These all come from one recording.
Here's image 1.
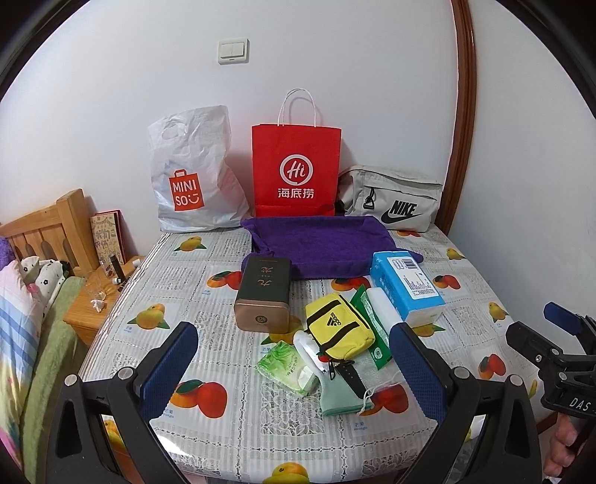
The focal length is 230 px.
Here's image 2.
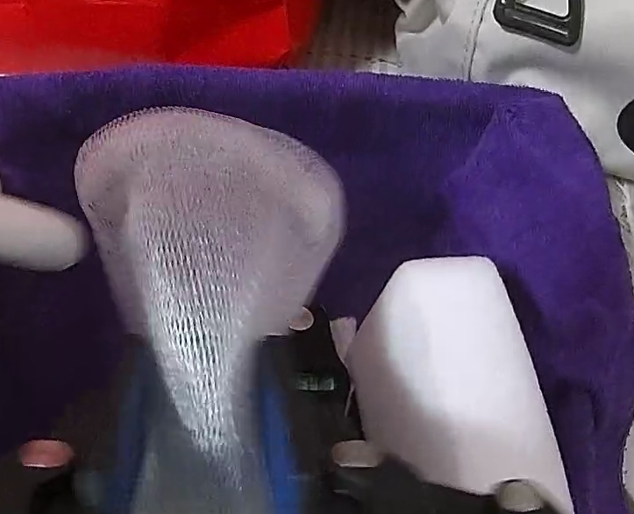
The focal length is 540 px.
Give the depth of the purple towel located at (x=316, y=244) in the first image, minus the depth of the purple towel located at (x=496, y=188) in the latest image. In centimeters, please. 38.3cm
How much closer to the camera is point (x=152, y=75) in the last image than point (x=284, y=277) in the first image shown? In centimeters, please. 17.0cm
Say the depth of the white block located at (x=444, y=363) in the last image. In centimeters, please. roughly 12.4cm
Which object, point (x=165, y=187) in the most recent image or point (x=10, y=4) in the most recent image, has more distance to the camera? point (x=10, y=4) in the most recent image
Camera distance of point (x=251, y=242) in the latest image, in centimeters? roughly 12.6cm
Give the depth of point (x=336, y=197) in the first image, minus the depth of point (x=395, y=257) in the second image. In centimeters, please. 42.9cm
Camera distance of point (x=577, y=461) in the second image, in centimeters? roughly 13.1cm
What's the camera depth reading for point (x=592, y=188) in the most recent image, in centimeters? roughly 16.2cm
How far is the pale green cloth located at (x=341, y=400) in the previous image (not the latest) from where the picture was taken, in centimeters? roughly 24.8cm
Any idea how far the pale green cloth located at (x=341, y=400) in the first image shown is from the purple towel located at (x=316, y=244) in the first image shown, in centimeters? roughly 37.8cm
